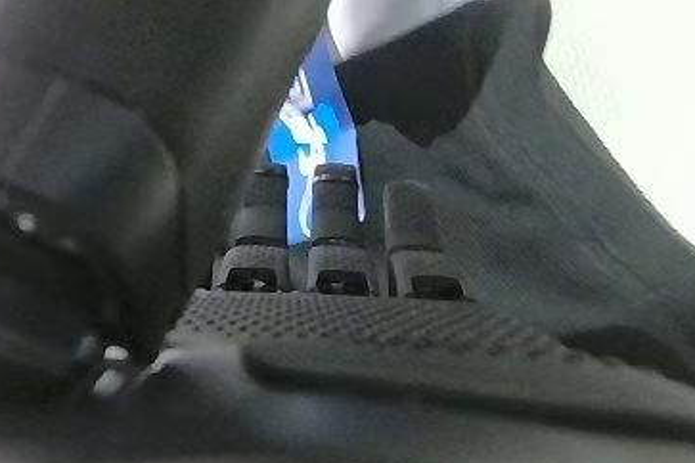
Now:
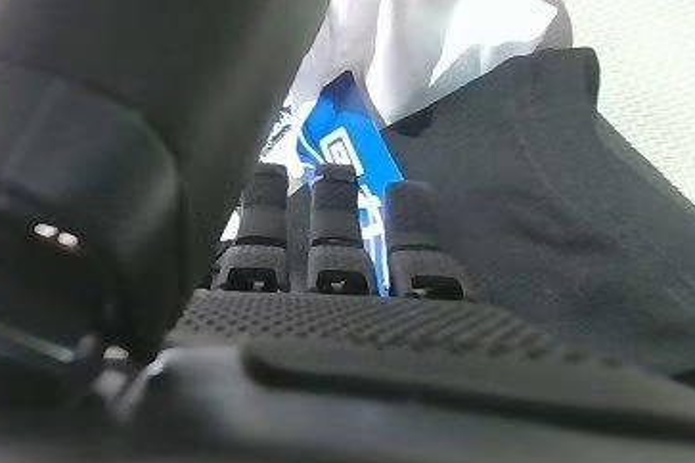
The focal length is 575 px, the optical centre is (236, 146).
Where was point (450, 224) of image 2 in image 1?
[387, 165]
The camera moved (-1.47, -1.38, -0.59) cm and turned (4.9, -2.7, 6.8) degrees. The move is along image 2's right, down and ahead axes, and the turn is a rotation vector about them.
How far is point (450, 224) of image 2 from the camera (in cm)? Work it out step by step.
Match in image 1: (387, 165)
Lens distortion: small
Without the rotation = (387, 165) rotated by (-4.9, 2.7, -6.8) degrees = (421, 195)
Parallax in x = 421 - 450 = -29 px
Pixels from centre = 421 - 236 = 185 px
Depth = (focal length * move right - pixels from centre * move ahead) / parallax = (575 * (-1.47) - 185 * (-0.59)) / (-29) = (-845.25 - (-109.15)) / (-29) = -736.1 / (-29) = 25.4 cm
